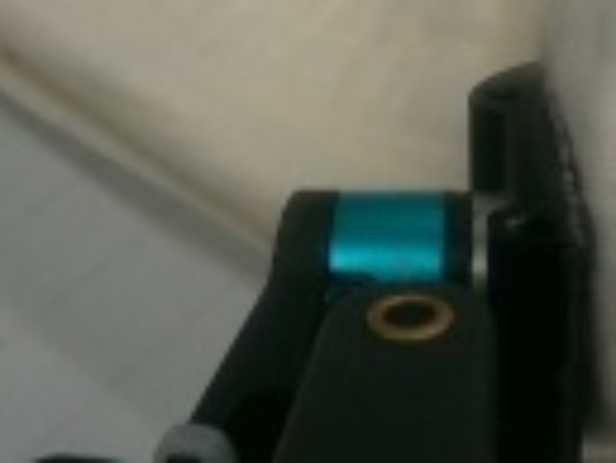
Q: From this vantage point, how far off is the point at 102,403 (mm)? Return JSON.
A: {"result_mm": 167}
Q: From this vantage point, how far off is the point at 226,174 (mm)? Return JSON.
A: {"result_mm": 156}
Q: From this vantage point, how far off is the point at 7,155 (mm)? Return JSON.
A: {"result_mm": 202}
Q: From this vantage point, how far off is the point at 169,384 (mm)? Return JSON.
A: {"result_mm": 167}
Q: From this vantage point, how far off is the point at 2,331 (mm)? Return JSON.
A: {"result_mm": 178}
Q: From this vantage point, how far off is the point at 193,255 (mm)? Return JSON.
A: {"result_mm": 180}
Q: i need the depth for the point at 11,303
Report lengths in mm. Return JSON.
A: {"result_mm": 181}
